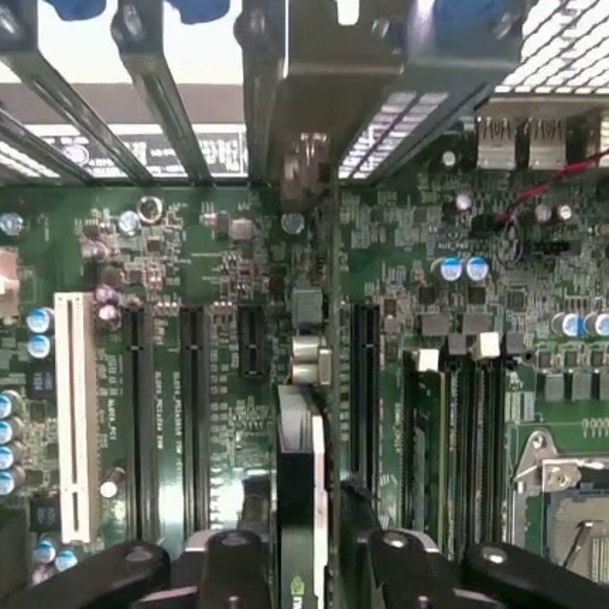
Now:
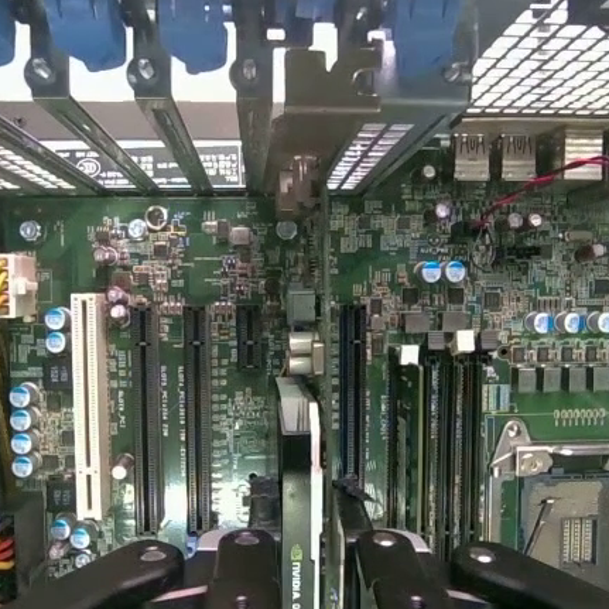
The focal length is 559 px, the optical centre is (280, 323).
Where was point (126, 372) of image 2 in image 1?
[117, 378]
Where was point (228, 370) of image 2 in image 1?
[228, 377]
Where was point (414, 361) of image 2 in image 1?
[434, 366]
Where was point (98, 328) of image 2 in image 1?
[85, 331]
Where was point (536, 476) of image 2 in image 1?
[563, 492]
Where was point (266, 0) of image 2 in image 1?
out of view
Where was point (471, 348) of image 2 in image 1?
[495, 352]
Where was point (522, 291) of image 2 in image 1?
[548, 290]
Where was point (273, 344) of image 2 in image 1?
[277, 347]
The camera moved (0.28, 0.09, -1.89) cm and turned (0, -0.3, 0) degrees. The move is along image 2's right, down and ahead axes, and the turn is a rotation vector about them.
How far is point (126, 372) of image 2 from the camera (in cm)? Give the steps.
Match in image 1: (117, 378)
Lens distortion: small
Corrected for the turn = (117, 378) rotated by (0, 0.3, 0) degrees = (120, 378)
Disparity in x = 120 - 126 = -6 px, too small to triangulate
Estimated depth ~ 22.0 cm
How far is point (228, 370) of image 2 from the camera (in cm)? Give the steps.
Match in image 1: (228, 377)
Lens distortion: small
Corrected for the turn = (228, 377) rotated by (0, 0.3, 0) degrees = (231, 377)
Disparity in y = 377 - 370 = 7 px, too small to triangulate
Estimated depth ~ 22.2 cm
